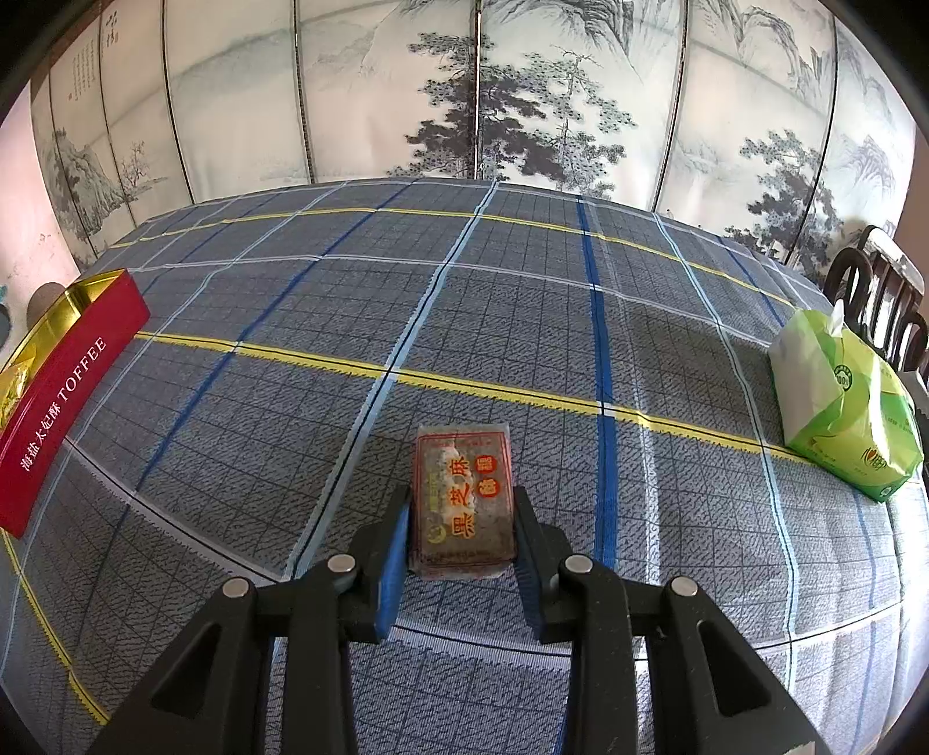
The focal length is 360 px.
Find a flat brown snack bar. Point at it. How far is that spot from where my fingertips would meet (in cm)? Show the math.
Where the fingertips would meet: at (460, 500), depth: about 12.9 cm
Flat brown snack bar: at (464, 499), depth: about 10.4 cm
Ahead = object depth - fingertip depth = 10.4 - 12.9 = -2.5 cm
Right of the fingertips: about 0.1 cm
Down from the fingertips: about -0.7 cm
Total distance = sqrt(ahead^2 + right^2 + down^2) = sqrt((-2.5)^2 + 0.1^2 + (-0.7)^2) = 2.6 cm
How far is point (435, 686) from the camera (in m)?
0.09
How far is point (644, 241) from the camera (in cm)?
29.4
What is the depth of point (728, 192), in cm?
62.4
